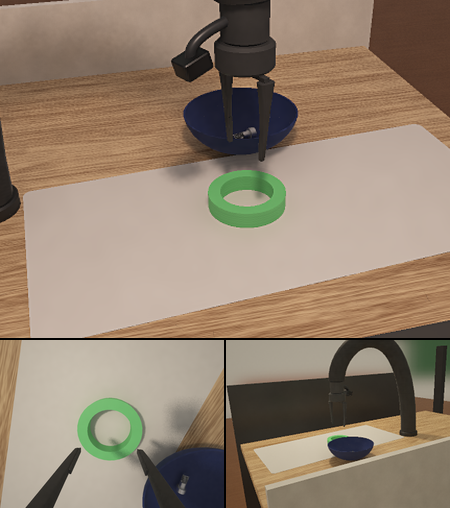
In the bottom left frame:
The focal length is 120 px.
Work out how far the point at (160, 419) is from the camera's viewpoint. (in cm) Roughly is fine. 22 cm
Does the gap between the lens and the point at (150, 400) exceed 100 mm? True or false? true
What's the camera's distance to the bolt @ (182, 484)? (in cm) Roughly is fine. 24 cm
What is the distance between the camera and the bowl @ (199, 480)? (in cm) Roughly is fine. 25 cm
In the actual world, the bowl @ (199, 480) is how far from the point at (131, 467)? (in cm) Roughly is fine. 14 cm
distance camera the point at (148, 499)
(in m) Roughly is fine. 0.23 m
